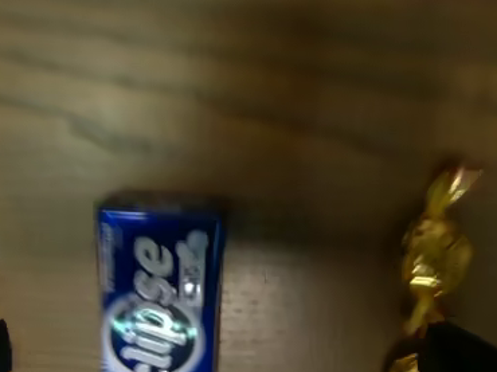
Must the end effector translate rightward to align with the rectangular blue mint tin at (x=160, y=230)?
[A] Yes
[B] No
[B] No

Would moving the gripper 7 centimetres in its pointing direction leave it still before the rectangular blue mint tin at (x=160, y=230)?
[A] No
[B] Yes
[A] No

